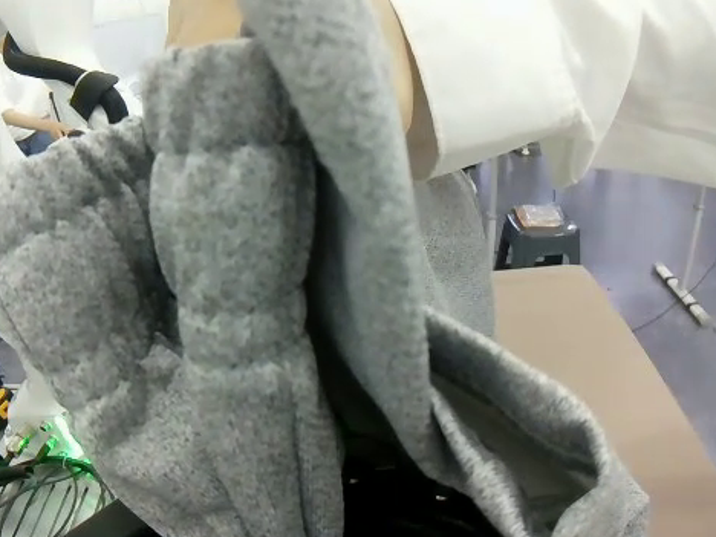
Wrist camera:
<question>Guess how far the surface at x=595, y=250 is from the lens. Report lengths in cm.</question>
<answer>266.2</answer>
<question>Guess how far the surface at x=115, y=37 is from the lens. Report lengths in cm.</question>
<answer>232.6</answer>
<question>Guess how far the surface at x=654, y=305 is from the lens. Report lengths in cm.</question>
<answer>220.0</answer>
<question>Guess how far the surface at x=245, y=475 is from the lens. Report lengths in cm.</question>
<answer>7.0</answer>
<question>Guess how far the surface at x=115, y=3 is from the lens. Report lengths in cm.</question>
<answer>224.0</answer>
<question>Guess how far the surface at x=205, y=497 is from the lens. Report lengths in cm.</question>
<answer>7.4</answer>
